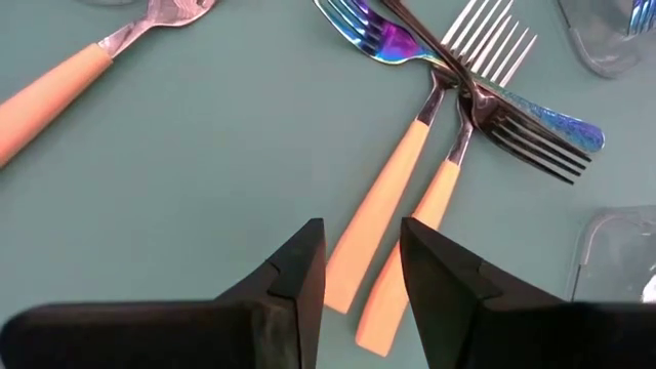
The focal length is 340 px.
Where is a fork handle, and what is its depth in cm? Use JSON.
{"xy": [361, 239], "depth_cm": 17.4}
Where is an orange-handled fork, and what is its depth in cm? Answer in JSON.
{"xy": [387, 297], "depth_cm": 17.3}
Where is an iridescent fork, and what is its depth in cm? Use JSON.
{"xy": [381, 39], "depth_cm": 19.1}
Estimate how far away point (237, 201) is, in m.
0.17
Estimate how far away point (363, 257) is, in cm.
17.2
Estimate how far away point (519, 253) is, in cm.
20.0
